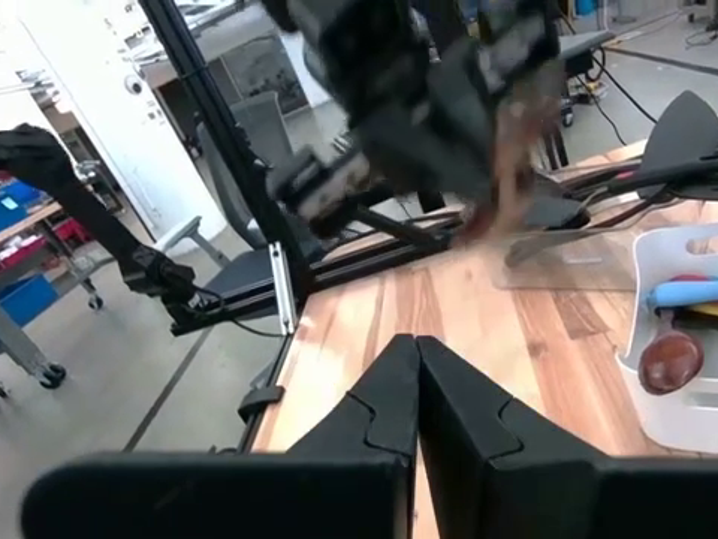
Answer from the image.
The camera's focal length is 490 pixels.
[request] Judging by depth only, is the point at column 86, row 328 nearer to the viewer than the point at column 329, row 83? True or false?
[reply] false
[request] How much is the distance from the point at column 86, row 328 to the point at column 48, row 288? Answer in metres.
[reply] 0.62
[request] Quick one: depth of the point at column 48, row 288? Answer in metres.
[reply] 3.71
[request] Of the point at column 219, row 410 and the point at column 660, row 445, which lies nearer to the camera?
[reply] point at column 660, row 445
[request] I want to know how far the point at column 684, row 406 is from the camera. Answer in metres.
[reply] 0.32
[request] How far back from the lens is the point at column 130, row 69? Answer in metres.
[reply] 4.17
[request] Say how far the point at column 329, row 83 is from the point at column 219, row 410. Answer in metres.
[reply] 2.28
